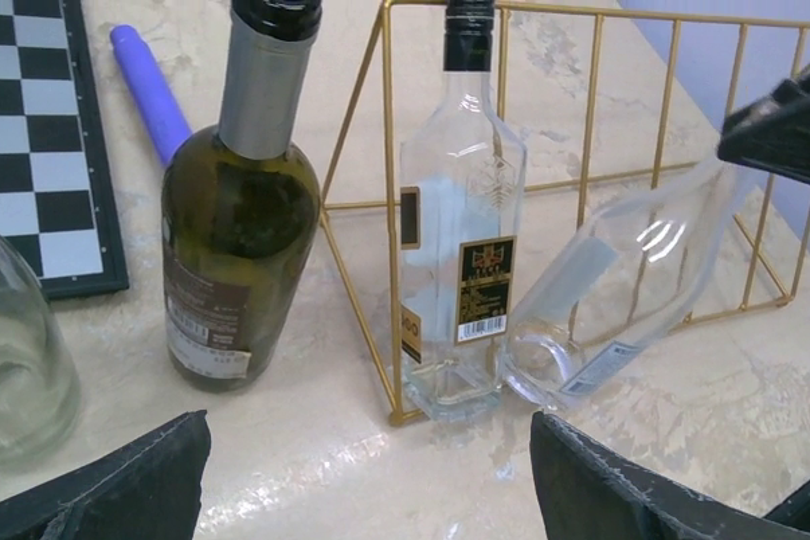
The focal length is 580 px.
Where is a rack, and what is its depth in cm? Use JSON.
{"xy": [783, 289], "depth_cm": 67.3}
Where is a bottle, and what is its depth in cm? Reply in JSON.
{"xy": [242, 184], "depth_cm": 23.9}
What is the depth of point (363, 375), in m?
0.452
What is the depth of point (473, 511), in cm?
43.2
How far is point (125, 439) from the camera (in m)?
0.375
